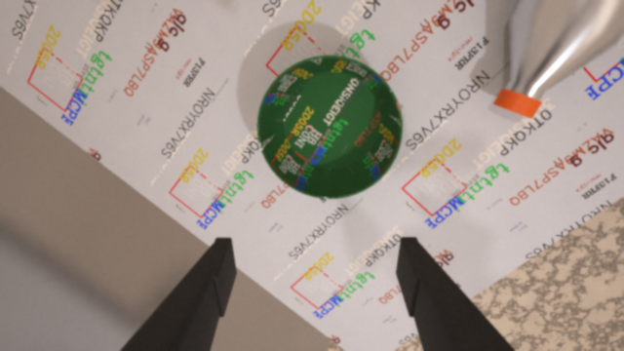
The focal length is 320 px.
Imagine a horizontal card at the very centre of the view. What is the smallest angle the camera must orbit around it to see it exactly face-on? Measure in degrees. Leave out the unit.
21
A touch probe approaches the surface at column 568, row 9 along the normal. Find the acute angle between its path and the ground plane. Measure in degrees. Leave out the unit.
60
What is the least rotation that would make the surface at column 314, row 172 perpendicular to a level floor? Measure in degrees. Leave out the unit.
29
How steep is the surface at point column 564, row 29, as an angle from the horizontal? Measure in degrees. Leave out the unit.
37
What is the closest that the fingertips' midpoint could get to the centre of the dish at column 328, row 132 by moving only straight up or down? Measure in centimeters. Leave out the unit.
1.3
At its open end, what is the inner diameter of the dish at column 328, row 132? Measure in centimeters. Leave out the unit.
11.6
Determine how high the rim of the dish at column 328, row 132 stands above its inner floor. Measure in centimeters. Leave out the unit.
4.2
